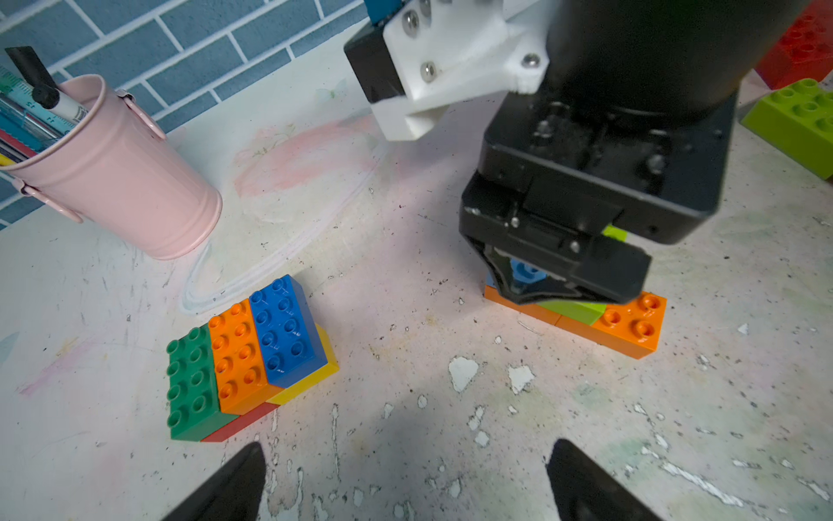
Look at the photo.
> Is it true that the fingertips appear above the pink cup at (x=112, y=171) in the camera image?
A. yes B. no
B. no
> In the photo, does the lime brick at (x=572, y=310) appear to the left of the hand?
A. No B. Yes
A. No
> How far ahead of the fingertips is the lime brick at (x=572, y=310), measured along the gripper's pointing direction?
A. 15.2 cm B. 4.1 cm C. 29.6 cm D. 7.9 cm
D. 7.9 cm
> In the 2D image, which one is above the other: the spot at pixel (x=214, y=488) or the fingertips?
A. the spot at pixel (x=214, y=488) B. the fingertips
B. the fingertips
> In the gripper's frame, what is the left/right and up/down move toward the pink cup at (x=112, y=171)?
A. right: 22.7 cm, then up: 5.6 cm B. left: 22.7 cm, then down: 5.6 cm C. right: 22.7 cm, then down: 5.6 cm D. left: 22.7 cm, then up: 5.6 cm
D. left: 22.7 cm, then up: 5.6 cm
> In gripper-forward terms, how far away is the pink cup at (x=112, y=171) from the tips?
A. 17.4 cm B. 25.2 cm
A. 17.4 cm
